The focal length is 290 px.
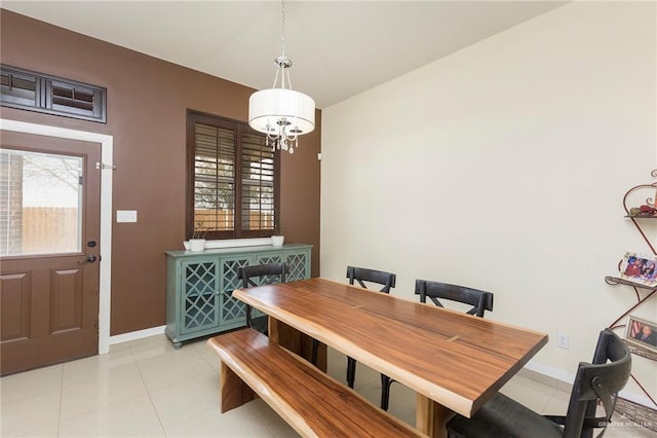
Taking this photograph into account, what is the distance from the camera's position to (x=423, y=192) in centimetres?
317

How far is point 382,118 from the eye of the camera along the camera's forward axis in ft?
11.9

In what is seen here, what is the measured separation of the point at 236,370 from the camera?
1719 mm

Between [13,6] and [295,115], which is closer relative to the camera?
[295,115]

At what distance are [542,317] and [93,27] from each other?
4.62 metres

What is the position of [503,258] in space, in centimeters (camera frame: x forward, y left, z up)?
(257, -156, -35)

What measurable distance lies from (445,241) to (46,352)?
12.5 feet

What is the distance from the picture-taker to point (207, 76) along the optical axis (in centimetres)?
343

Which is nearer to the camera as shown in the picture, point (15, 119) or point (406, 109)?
point (15, 119)

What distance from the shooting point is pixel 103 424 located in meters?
1.82

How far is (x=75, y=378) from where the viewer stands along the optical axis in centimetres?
233

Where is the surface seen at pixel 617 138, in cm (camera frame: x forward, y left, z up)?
(205, -205, 57)

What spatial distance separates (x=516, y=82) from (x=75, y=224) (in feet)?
13.7

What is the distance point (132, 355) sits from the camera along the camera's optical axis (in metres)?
2.71

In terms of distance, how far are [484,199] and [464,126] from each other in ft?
2.45

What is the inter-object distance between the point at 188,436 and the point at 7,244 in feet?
7.23

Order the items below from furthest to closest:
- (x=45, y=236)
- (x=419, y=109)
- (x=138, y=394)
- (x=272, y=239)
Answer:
1. (x=272, y=239)
2. (x=419, y=109)
3. (x=45, y=236)
4. (x=138, y=394)

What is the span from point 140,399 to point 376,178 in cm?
312

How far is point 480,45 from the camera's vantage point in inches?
107

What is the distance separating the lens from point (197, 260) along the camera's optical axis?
2951mm

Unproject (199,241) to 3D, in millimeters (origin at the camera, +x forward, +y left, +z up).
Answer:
(3164, 1413, -242)

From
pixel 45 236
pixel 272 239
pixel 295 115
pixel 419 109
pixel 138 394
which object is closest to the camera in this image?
pixel 295 115

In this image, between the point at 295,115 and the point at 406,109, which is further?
the point at 406,109
